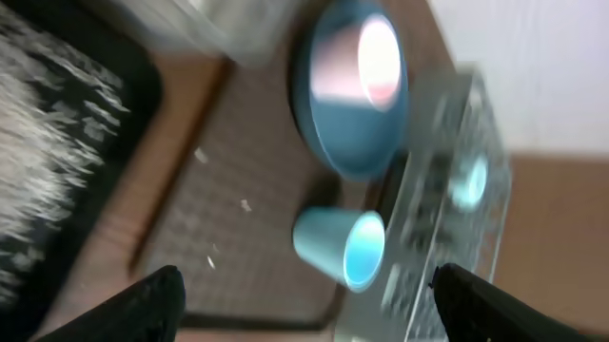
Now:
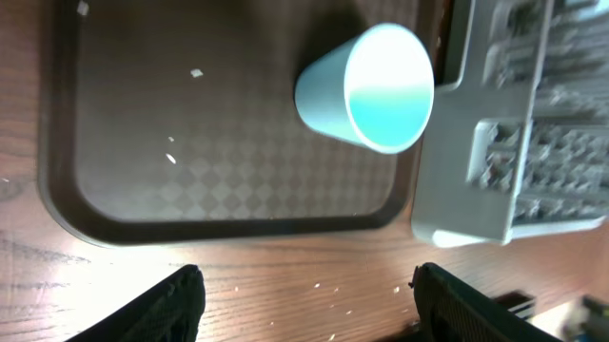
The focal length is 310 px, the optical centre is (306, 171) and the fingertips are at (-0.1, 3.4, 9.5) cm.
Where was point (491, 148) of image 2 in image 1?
[401, 286]
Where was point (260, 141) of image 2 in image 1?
[265, 255]
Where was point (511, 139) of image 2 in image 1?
[414, 281]
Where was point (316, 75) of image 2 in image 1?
[314, 222]
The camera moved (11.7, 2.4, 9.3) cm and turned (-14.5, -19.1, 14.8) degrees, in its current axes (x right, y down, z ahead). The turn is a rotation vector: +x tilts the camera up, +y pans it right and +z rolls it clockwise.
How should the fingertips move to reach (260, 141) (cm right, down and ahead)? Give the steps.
Match in image 1: (265, 255)
Lens distortion: small
Corrected for the turn = (265, 255) rotated by (14.5, 19.1, -14.8) degrees = (381, 170)
Parallax in x = 381 - 260 = 121 px
Pixels from centre = 381 - 306 = 75 px
Depth = (focal length × move right - pixels from centre × move ahead) / parallax = (310 × 11.7 - 75 × 9.3) / 121 = (3627 - 697.5) / 121 = 2929.5 / 121 = 24.2 cm
Right of the camera = (x - centre x) × depth / focal length = (260 - 306) × 24.2 / 310 = -3.6 cm
Down from the camera = (y - centre y) × depth / focal length = (141 - 171) × 24.2 / 310 = -2.3 cm
From the fingertips = (right, down, depth) - fingertips = (-3.6, -2.3, 24.2) - (-0.1, 3.4, 9.5) = (-3.5, -5.7, 14.7) cm
Between the fingers? no
